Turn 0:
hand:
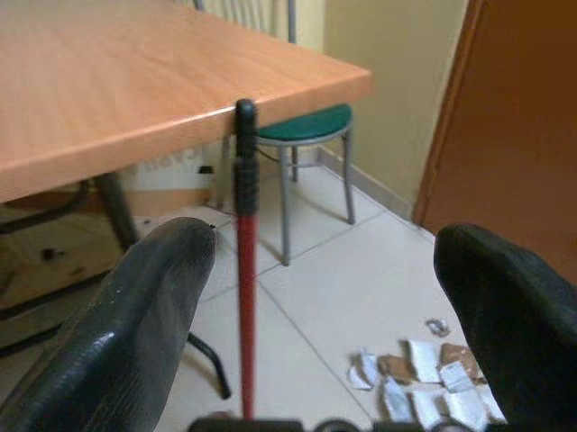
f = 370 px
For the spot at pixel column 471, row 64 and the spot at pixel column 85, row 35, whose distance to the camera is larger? The spot at pixel column 471, row 64
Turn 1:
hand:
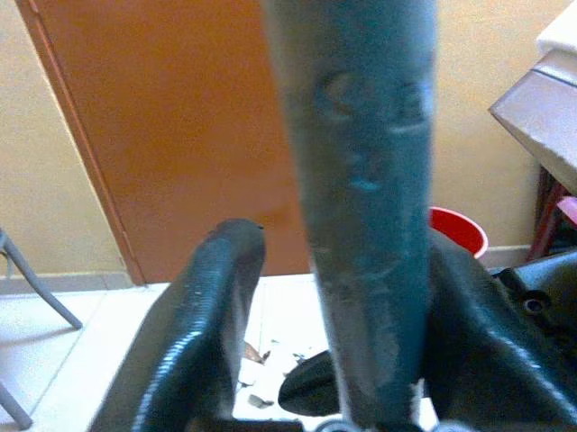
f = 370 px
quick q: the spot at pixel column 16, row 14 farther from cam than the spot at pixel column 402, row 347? Yes
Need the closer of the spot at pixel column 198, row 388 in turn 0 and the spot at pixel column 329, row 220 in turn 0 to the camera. The spot at pixel column 198, row 388 in turn 0
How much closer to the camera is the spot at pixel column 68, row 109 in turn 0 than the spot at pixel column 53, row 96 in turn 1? 650 millimeters
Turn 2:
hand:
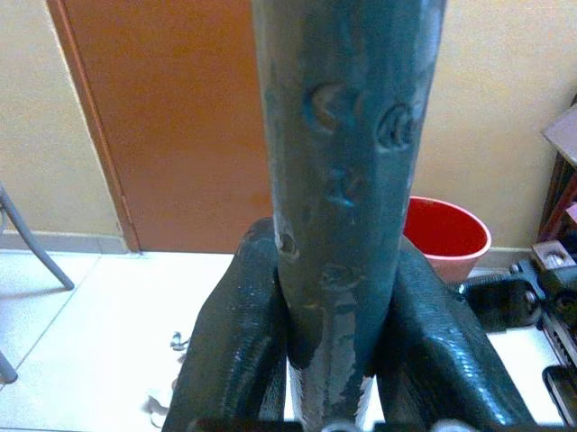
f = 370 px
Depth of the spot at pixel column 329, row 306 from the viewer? 59 millimeters
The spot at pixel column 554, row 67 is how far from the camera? 870 millimeters
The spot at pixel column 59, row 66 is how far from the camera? 923 millimeters
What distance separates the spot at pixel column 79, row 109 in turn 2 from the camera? 981 millimeters
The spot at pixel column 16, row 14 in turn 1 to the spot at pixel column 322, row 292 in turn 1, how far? 1133 millimeters
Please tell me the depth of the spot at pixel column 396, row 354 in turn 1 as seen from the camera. 64 millimeters
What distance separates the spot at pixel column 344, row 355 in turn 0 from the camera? 896 millimeters
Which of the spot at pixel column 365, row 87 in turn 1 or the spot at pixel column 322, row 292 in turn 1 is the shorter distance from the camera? The spot at pixel column 365, row 87 in turn 1
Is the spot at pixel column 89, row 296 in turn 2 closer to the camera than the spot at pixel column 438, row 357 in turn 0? No
